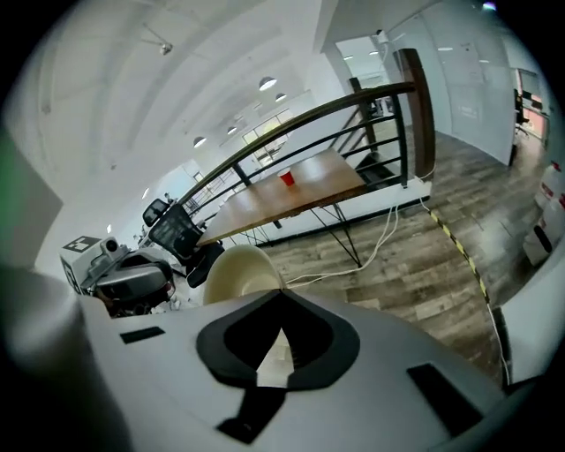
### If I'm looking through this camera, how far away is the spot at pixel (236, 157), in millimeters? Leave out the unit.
1012

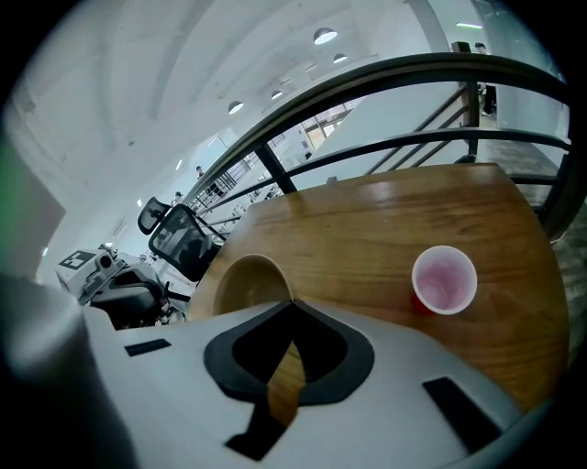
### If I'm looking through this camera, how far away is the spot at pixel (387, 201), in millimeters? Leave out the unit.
281

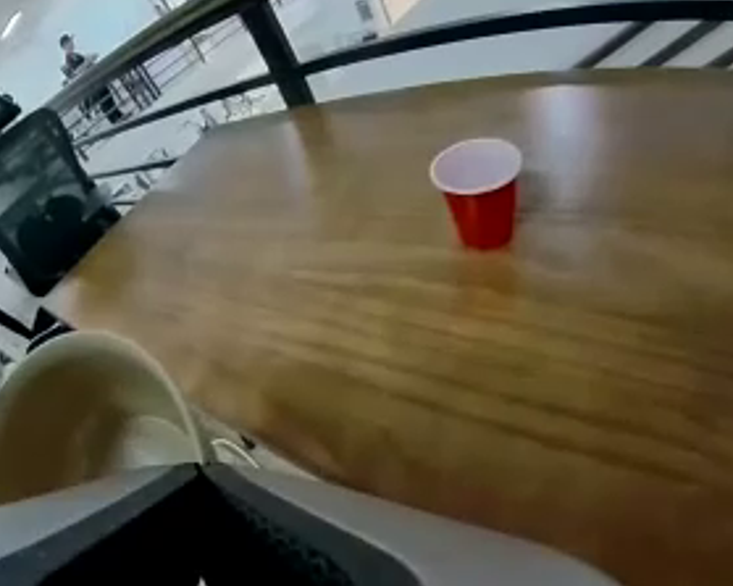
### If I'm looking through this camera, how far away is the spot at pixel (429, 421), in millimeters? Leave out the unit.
287

